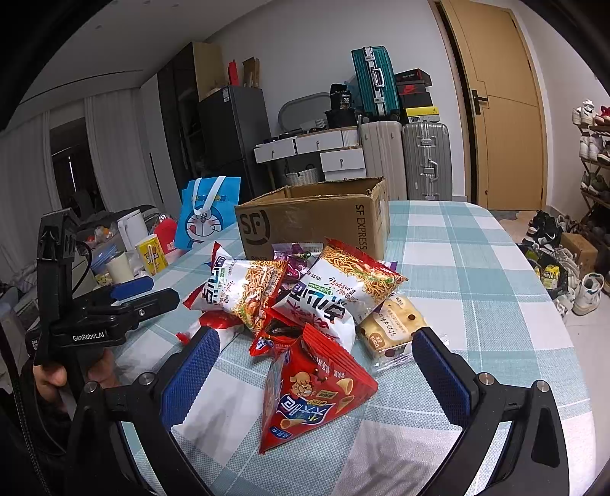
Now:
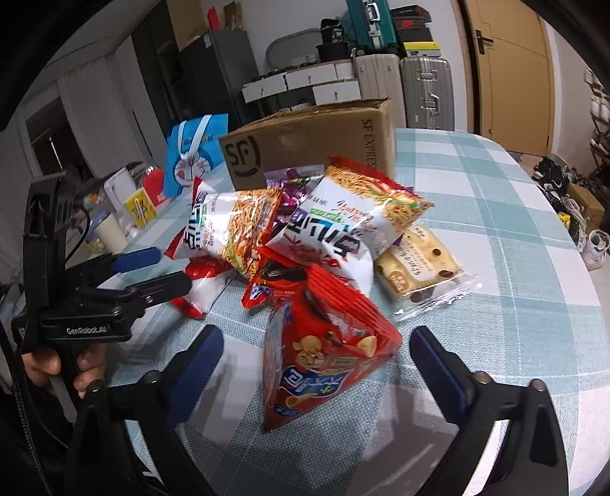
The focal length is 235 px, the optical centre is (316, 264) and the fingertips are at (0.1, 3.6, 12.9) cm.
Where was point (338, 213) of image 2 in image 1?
[329, 287]
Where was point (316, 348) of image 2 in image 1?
[306, 381]
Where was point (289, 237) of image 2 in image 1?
[291, 303]
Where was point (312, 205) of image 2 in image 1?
[310, 280]
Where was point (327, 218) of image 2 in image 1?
[320, 291]
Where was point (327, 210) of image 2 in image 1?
[321, 284]
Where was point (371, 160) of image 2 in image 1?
[362, 239]
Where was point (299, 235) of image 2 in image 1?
[298, 302]
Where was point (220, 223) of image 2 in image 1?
[235, 285]
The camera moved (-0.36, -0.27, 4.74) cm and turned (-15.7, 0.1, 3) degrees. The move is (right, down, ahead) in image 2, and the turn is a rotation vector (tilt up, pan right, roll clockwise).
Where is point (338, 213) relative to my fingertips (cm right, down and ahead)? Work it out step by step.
In image 1: (329, 287)
Lens distortion: small
Without the rotation = (329, 287) rotated by (15.7, -0.1, -3) degrees = (328, 221)
Disparity in x = 328 - 338 = -10 px
Pixels from centre = 328 - 316 = 12 px
Depth = (focal length * move right - pixels from centre * move ahead) / disparity = (235 * (-0.36) - 12 * 4.74) / (-10) = (-84.6 - 56.88) / (-10) = -141.48 / (-10) = 14.1 cm
Right of the camera = (x - centre x) * depth / focal length = (338 - 316) * 14.1 / 235 = 1.3 cm
Down from the camera = (y - centre y) * depth / focal length = (213 - 264) * 14.1 / 235 = -3.1 cm
Offset = (right, down, depth) - fingertips = (1.3, -3.1, 14.1) - (0.1, 3.6, 12.9) = (1.2, -6.7, 1.2) cm
Would closing now pinch that exact spot? no
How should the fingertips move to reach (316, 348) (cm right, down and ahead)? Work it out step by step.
In image 1: (306, 381)
Lens distortion: too large to triangulate
Depth by eye ≈ 9.7 cm
Right of the camera ≈ 0.0 cm
Down from the camera ≈ 3.6 cm
Offset = (right, down, depth) - fingertips = (0.0, 3.6, 9.7) - (0.1, 3.6, 12.9) = (-0.1, 0.0, -3.2) cm
Would closing now pinch that exact spot? maybe
